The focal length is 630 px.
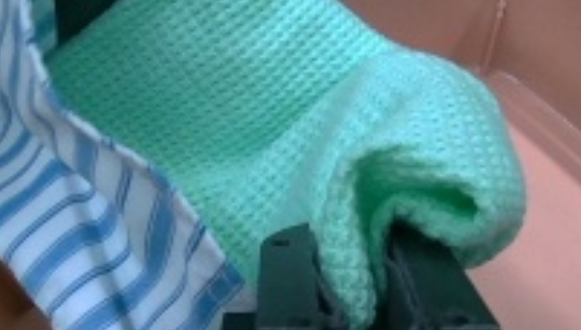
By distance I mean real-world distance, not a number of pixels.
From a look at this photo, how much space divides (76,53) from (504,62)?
0.225 m

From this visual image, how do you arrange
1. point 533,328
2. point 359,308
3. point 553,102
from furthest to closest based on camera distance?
point 553,102 → point 533,328 → point 359,308

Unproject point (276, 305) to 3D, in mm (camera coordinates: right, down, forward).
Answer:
(-2, 17, 73)

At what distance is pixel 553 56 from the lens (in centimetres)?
28.0

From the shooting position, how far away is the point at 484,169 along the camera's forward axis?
8.6cm

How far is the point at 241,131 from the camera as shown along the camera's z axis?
0.404 feet

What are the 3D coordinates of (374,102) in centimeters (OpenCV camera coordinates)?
(1.2, -0.9, 9.5)

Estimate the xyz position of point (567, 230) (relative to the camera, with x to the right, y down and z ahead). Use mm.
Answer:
(112, 27, 251)

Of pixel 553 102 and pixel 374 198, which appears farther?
pixel 553 102

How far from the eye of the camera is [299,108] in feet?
0.399

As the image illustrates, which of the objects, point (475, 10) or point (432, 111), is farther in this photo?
point (475, 10)

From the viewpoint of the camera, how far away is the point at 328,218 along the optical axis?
87 millimetres

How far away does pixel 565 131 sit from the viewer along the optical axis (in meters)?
0.283

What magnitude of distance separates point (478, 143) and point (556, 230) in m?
0.184

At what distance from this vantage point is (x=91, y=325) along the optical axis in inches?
4.02

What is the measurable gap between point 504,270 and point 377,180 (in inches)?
6.81

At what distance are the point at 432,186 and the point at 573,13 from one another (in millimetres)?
212

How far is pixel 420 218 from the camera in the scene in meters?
0.089

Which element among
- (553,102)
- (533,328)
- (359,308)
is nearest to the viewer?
(359,308)

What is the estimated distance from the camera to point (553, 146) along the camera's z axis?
0.913ft

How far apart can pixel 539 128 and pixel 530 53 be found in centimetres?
3.5

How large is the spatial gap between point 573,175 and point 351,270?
21.6 centimetres

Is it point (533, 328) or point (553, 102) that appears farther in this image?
point (553, 102)
